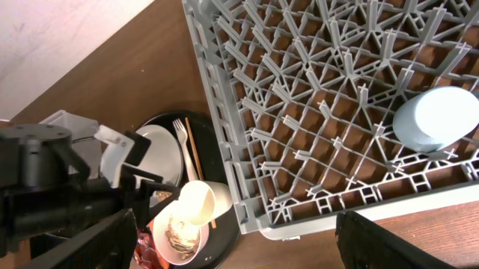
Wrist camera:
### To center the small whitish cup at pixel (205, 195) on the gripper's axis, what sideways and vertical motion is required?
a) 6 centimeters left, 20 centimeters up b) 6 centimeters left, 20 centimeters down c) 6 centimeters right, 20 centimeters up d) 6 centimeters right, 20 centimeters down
b) 6 centimeters left, 20 centimeters down

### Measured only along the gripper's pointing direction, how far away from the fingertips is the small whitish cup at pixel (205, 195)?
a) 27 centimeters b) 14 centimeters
a) 27 centimeters

